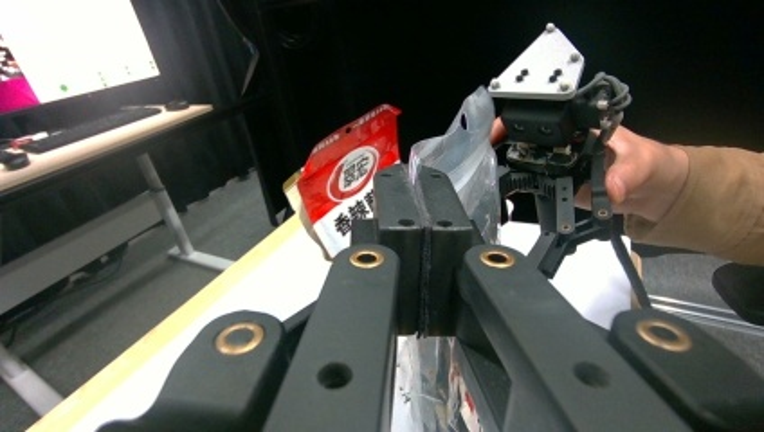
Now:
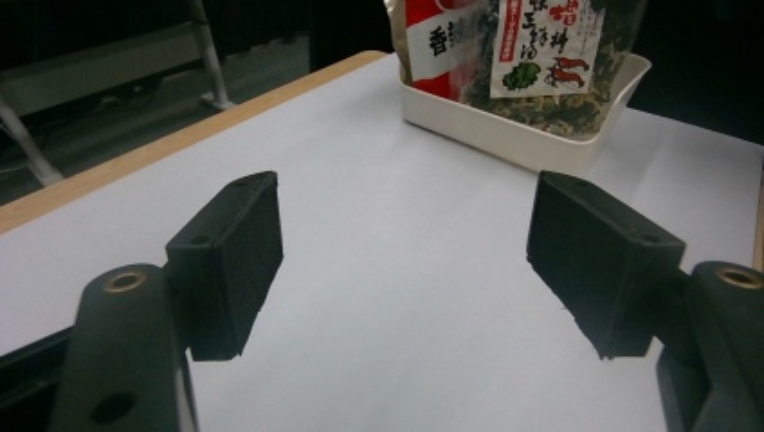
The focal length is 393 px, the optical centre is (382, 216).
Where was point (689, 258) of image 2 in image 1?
hidden
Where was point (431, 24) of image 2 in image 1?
[332, 215]
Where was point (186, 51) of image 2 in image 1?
[148, 217]
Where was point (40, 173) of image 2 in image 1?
[9, 375]
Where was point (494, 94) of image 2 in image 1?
hidden
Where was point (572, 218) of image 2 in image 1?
on the gripper
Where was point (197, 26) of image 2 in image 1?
[154, 193]
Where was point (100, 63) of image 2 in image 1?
[65, 251]
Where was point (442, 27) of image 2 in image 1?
[343, 213]
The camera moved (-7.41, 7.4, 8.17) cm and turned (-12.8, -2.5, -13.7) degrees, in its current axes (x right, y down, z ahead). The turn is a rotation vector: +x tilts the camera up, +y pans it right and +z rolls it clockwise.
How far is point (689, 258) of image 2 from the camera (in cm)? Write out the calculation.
In image 1: hidden, so can't triangulate
Estimated depth ≈ 32.1 cm
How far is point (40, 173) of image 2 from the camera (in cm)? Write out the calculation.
In image 1: (9, 375)
Lens distortion: small
Corrected for the turn = (9, 375) rotated by (12.8, 2.5, 13.7) degrees = (38, 195)
Disparity in y = 195 − 173 = 22 px
Pixels from centre = 195 − 216 = -21 px
Depth = (focal length × move down − pixels from centre × move ahead) / disparity = (393 × 7.4 − (-21) × 8.17) / 22 = (2908.2 − (-171.57)) / 22 = 3079.77 / 22 = 140.0 cm
